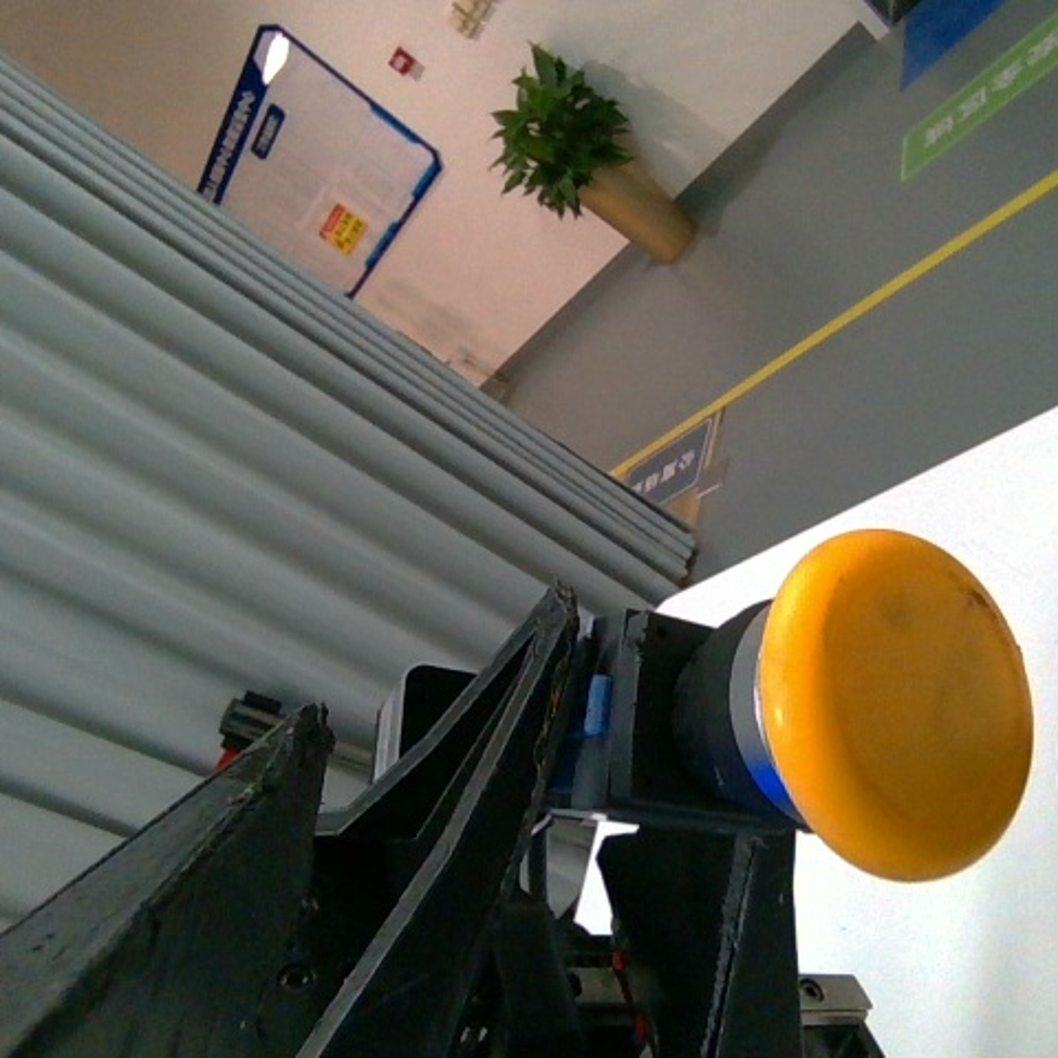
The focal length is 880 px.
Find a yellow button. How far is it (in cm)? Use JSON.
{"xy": [900, 706], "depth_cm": 9.0}
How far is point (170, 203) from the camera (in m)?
1.74
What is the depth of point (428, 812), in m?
0.15
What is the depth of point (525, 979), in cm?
15.6
